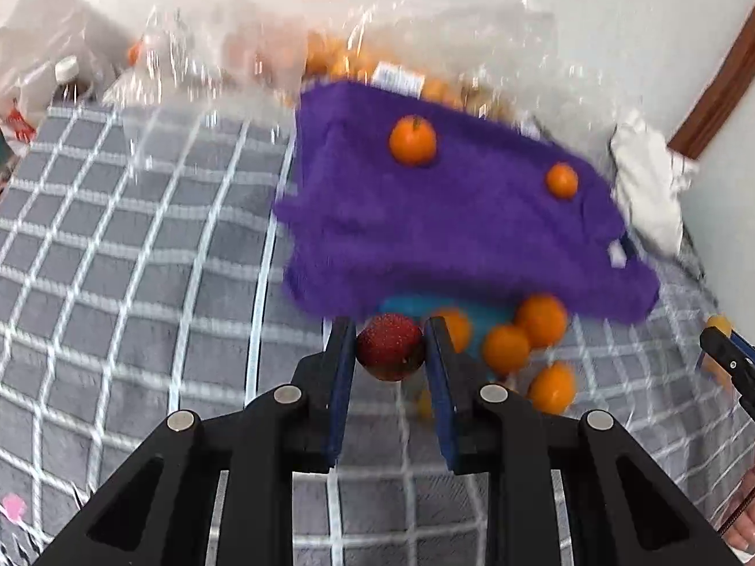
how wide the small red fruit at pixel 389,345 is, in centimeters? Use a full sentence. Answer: The width of the small red fruit at pixel 389,345 is 2.4 cm.
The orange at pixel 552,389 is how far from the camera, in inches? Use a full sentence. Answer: The orange at pixel 552,389 has a depth from the camera of 7.9 in.
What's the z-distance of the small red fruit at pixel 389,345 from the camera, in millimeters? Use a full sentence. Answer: Seen from the camera, the small red fruit at pixel 389,345 lies at a depth of 115 mm.
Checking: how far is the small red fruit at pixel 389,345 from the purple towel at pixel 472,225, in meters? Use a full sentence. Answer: From the small red fruit at pixel 389,345 to the purple towel at pixel 472,225 it is 0.201 m.
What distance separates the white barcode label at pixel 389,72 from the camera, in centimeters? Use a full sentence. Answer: The white barcode label at pixel 389,72 appears at a camera distance of 37.6 cm.
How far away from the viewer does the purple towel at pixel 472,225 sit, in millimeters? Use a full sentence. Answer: The purple towel at pixel 472,225 lies at roughly 297 mm from the camera.
